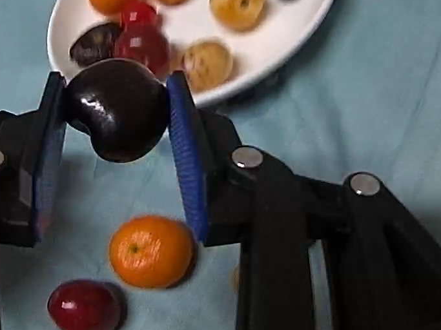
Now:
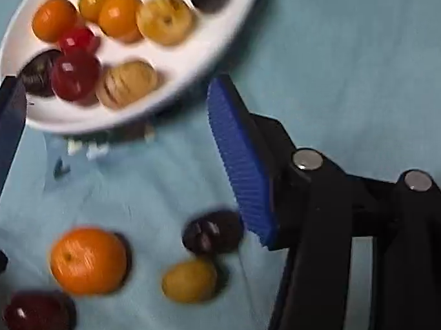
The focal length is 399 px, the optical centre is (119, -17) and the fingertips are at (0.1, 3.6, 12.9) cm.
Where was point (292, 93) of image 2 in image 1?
[372, 89]
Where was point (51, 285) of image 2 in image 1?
[105, 275]
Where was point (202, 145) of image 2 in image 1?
[275, 137]
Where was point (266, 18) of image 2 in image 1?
[344, 12]
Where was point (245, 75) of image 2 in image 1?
[321, 68]
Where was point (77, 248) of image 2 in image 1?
[145, 239]
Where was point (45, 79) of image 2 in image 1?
[105, 53]
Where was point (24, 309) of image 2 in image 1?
[71, 300]
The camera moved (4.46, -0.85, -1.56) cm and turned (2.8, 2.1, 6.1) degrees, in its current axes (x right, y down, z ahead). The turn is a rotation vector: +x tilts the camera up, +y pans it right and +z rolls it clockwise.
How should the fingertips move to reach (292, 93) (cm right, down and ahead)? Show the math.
In image 1: (372, 89)
Lens distortion: too large to triangulate
Estimated depth ≈ 20.8 cm
Right of the camera ≈ 10.0 cm
Down from the camera ≈ 6.3 cm
Offset = (right, down, depth) - fingertips = (10.0, 6.3, 20.8) - (0.1, 3.6, 12.9) = (9.9, 2.7, 7.9) cm
Between the fingers? no
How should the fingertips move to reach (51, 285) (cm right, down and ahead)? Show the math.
In image 1: (105, 275)
Lens distortion: too large to triangulate
Estimated depth ≈ 20.1 cm
Right of the camera ≈ -4.4 cm
Down from the camera ≈ 19.6 cm
Offset = (right, down, depth) - fingertips = (-4.4, 19.6, 20.1) - (0.1, 3.6, 12.9) = (-4.5, 16.0, 7.2) cm
Between the fingers? no
